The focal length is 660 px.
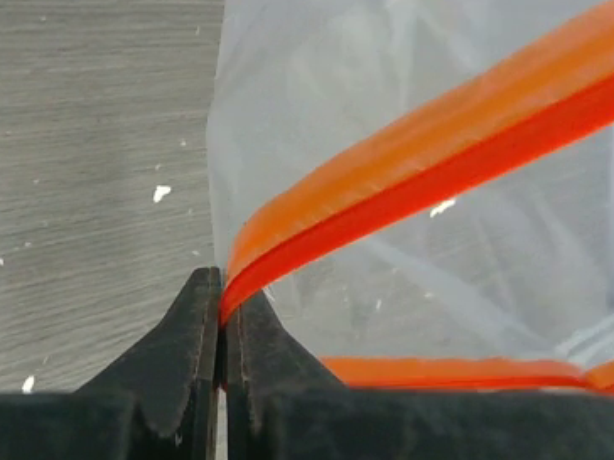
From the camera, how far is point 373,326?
1.485 ft

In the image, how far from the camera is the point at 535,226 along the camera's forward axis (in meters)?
0.569

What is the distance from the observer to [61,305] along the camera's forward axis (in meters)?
0.285

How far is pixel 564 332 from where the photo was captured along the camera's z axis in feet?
1.982

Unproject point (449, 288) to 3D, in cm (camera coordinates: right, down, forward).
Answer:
(10.3, 4.3, 50.2)

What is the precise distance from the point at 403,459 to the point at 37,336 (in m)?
0.275

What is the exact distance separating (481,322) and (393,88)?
0.685 ft

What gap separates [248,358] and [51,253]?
21.2cm

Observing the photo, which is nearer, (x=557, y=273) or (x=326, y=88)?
(x=326, y=88)

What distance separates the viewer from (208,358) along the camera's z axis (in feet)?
0.320

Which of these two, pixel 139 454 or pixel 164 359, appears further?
pixel 164 359

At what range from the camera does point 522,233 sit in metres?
0.557

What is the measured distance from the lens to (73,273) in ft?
0.942

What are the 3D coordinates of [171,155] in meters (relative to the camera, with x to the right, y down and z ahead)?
(-0.066, -0.036, 0.317)

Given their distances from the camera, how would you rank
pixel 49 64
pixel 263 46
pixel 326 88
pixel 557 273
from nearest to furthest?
pixel 49 64
pixel 263 46
pixel 326 88
pixel 557 273

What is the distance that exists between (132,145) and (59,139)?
36 millimetres

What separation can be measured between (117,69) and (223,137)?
0.069 metres

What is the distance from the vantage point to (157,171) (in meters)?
0.312

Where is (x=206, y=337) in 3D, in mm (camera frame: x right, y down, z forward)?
(-16, 17, 103)

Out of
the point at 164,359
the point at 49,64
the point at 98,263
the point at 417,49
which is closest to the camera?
the point at 164,359

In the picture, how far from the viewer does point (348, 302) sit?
43.8 cm

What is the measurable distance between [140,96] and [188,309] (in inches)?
8.23

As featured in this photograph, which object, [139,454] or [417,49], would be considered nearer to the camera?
[139,454]
